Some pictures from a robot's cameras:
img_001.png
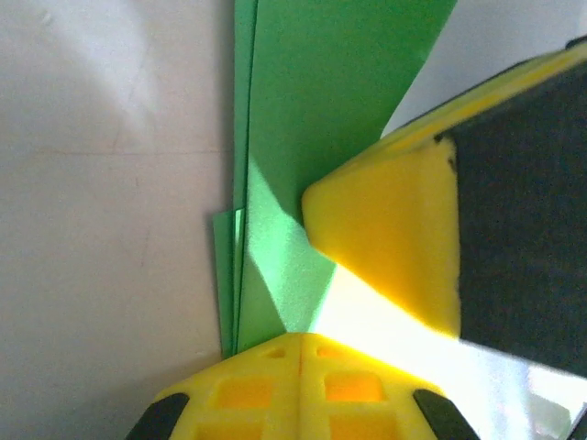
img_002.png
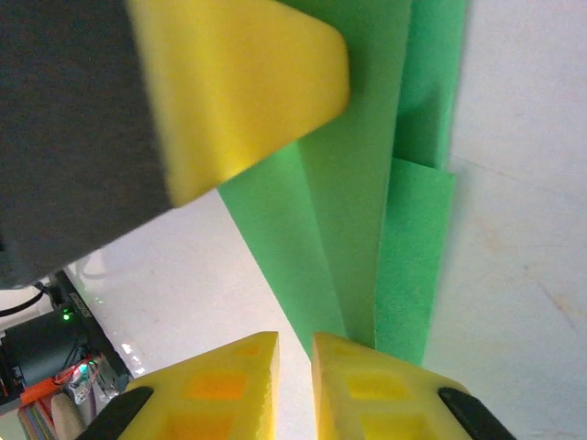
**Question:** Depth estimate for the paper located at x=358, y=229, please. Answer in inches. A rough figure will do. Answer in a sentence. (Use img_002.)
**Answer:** In camera coordinates, the paper located at x=358, y=229 has a depth of 3 in.

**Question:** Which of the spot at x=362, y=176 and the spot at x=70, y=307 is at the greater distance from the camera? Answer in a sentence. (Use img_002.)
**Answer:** Of the spot at x=362, y=176 and the spot at x=70, y=307, the one sitting further away is the spot at x=70, y=307.

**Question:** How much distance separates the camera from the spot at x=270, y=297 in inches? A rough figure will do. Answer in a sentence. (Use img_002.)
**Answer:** The camera is separated from the spot at x=270, y=297 by 5 in.

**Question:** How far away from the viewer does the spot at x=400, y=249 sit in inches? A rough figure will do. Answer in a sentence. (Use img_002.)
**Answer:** The spot at x=400, y=249 appears at a camera distance of 3 in.

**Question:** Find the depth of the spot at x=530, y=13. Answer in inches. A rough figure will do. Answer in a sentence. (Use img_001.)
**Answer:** The spot at x=530, y=13 has a depth from the camera of 6 in.

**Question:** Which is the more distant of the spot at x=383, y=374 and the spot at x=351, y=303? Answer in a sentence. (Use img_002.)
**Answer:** Given the spot at x=383, y=374 and the spot at x=351, y=303, the farther one from the lens is the spot at x=351, y=303.

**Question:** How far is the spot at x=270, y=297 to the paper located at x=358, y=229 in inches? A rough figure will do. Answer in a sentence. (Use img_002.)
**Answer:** Measured point to point, the spot at x=270, y=297 and the paper located at x=358, y=229 are 2 in apart.

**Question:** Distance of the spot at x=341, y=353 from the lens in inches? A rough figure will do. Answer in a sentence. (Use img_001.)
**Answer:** The camera sees the spot at x=341, y=353 at a depth of 3 in.

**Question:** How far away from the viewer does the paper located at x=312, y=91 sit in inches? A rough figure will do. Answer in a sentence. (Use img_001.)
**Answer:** The estimated depth of the paper located at x=312, y=91 from the camera is 3 in.

